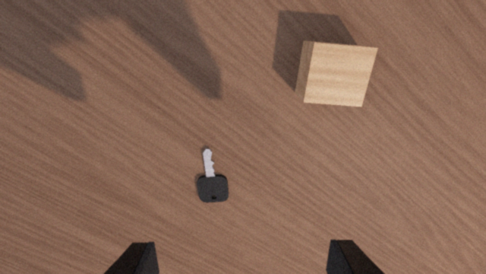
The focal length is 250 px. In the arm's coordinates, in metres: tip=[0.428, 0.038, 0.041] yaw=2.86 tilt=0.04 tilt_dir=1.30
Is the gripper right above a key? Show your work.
Key: at (212, 182)
Spot straight below the gripper: (241, 160)
Error right in the picture ≈ -0.022 m
Error up in the picture ≈ -0.016 m
Picture right, in the arm's axes = (cos(yaw), sin(yaw)) = (cos(2.86), sin(2.86)) = (-0.961, 0.278)
Picture up, in the arm's axes = (-sin(yaw), cos(yaw)) = (-0.278, -0.961)
Move = error right * picture right + error up * picture up = -0.022 * (-0.961, 0.278) + (-0.016) * (-0.278, -0.961) = (0.026, 0.009) m
Target = tip + move = (0.428, 0.038) + (0.026, 0.009) = (0.454, 0.047) m
Length of the move = sqrt(0.026^2 + 0.009^2) = 0.028 m
Lined up (within 0.02 m)? 0.028 >= 0.02, so no
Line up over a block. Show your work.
Block: at (334, 73)
Spot straight below the gripper: (241, 160)
Error right in the picture ≈ 0.051 m
Error up in the picture ≈ 0.066 m
Picture right, in the arm's axes = (cos(yaw), sin(yaw)) = (cos(2.86), sin(2.86)) = (-0.961, 0.278)
Picture up, in the arm's axes = (-sin(yaw), cos(yaw)) = (-0.278, -0.961)
Move = error right * picture right + error up * picture up = 0.051 * (-0.961, 0.278) + 0.066 * (-0.278, -0.961) = (-0.067, -0.049) m
Target = tip + move = (0.428, 0.038) + (-0.067, -0.049) = (0.361, -0.011) m
Length of the move = sqrt((-0.067)^2 + (-0.049)^2) = 0.083 m
Lined up already (within 0.02 m)? 0.083 >= 0.02, so no
